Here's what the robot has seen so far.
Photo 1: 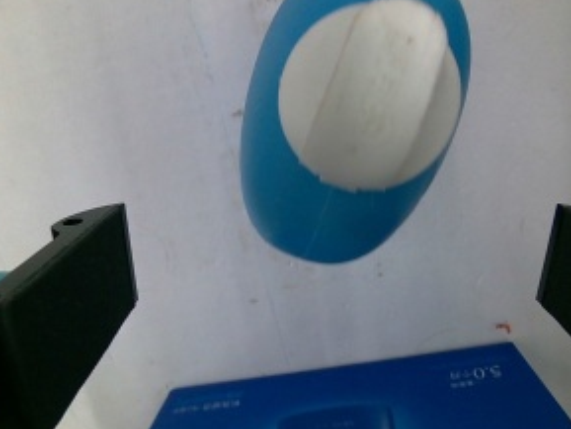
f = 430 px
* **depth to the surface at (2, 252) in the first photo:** 30 cm
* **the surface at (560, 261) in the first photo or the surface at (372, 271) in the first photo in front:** the surface at (560, 261) in the first photo
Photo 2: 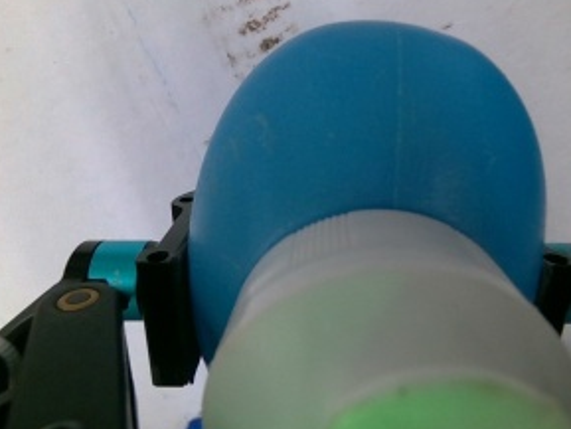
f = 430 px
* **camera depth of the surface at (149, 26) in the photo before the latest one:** 26 cm
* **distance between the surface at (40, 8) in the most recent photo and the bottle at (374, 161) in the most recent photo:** 22 cm
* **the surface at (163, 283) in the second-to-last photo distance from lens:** 30 cm
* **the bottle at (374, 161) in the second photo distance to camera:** 9 cm
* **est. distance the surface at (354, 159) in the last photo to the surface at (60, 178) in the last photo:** 22 cm
